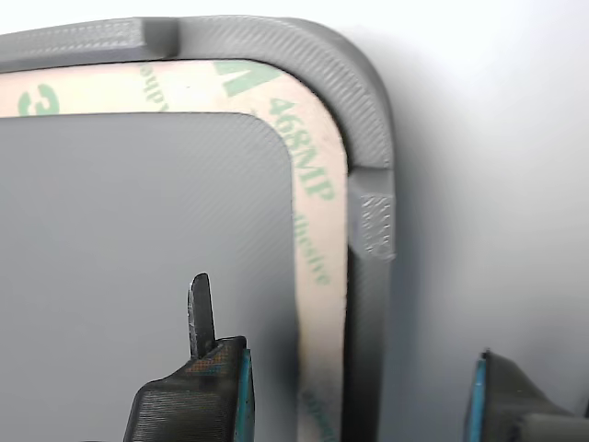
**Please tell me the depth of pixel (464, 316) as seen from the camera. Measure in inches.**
7.7 inches

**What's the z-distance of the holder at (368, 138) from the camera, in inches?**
4.9 inches

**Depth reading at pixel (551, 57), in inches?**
6.4 inches

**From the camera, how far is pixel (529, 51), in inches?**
6.5 inches

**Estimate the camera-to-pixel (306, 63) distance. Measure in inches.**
4.7 inches

